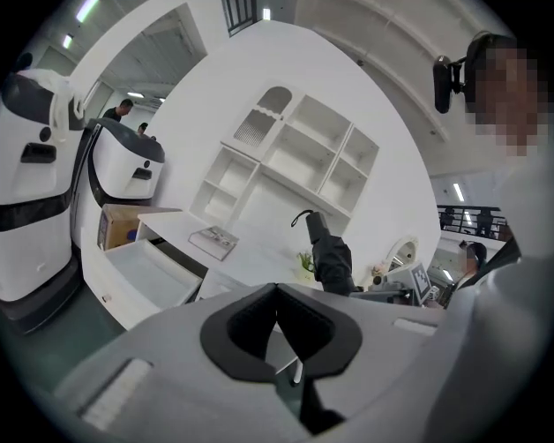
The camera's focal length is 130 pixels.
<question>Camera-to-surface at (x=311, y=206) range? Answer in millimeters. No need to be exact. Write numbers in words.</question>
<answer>one thousand ninety-two millimetres</answer>
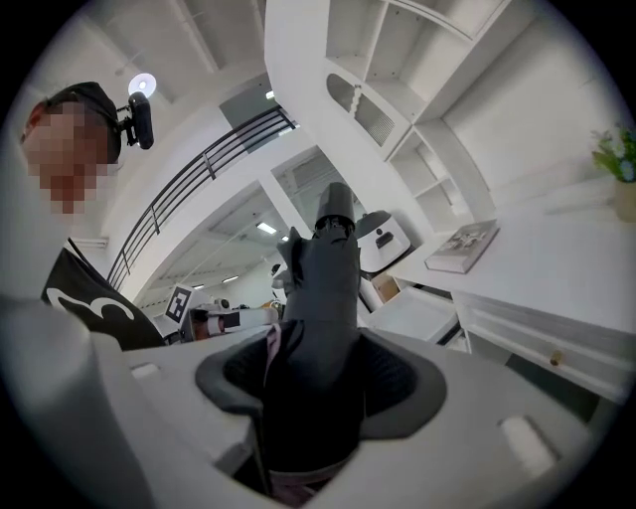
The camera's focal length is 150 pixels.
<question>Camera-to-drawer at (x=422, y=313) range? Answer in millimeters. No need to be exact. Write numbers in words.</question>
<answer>five hundred seventy-five millimetres</answer>
